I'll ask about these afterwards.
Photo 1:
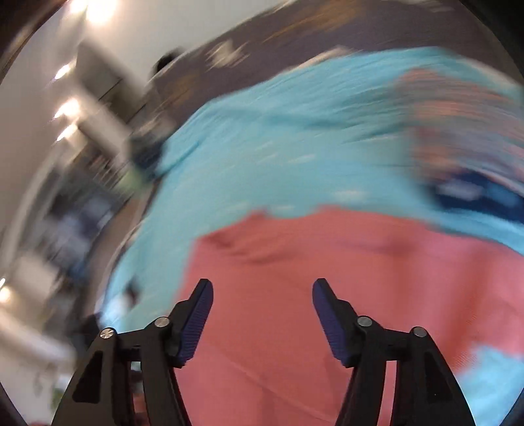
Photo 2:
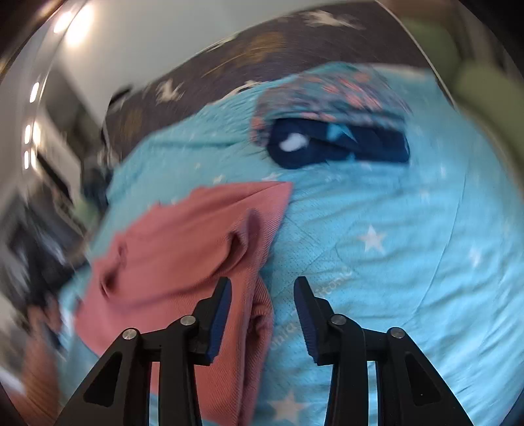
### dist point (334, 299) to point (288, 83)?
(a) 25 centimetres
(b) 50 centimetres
a

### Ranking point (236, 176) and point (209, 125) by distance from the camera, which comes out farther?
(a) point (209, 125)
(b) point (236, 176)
a

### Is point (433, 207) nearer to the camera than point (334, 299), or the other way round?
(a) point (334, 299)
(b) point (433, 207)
a

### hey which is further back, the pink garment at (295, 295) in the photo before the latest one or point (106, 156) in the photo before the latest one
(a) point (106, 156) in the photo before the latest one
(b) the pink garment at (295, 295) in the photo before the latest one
a

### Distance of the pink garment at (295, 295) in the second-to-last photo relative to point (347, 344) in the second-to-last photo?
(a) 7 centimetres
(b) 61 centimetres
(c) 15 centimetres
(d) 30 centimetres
c

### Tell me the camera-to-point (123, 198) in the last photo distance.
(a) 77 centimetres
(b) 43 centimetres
a

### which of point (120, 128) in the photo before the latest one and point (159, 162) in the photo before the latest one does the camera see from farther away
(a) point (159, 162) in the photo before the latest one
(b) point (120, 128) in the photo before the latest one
b

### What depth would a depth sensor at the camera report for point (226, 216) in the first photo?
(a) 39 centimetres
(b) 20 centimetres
a

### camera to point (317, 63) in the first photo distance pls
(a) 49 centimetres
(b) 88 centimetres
a

